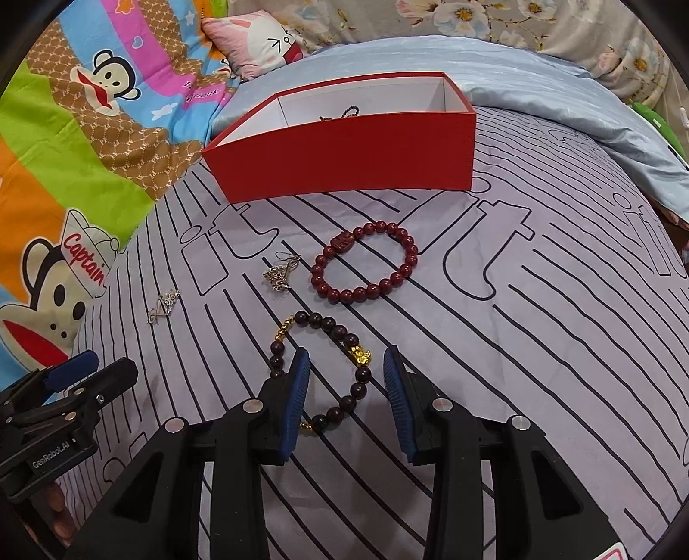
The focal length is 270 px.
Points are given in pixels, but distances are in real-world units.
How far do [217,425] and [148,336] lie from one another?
156 mm

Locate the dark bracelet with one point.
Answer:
(321, 371)

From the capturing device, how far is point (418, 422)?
7.2 cm

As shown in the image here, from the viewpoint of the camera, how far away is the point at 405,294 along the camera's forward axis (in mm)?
149

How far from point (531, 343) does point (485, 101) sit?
35.9 cm

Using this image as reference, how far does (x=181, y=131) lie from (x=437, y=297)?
556mm

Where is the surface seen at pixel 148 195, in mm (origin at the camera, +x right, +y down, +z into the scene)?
(-344, -165, 351)

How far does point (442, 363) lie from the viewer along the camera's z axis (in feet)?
0.402

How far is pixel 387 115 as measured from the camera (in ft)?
0.484

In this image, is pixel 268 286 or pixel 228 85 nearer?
pixel 268 286

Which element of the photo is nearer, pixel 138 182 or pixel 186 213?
pixel 186 213

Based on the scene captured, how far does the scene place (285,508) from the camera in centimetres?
9.4

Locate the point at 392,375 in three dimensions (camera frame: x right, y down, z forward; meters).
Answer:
(0.018, 0.034, 0.102)

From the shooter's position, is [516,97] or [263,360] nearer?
[263,360]

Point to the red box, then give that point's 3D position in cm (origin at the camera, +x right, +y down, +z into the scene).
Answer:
[345, 155], at (-0.1, -10.0, 18.2)

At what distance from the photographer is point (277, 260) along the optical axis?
183 mm

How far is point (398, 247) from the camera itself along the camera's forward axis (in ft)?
0.552

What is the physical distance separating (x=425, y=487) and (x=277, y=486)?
0.229 feet

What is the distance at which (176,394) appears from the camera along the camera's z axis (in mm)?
139
